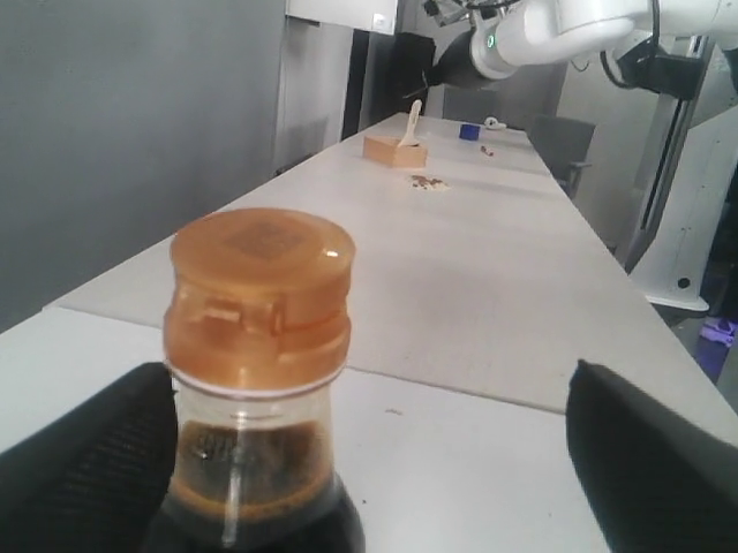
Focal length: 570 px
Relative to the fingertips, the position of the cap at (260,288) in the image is higher.
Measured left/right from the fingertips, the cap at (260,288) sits 2 cm to the left.
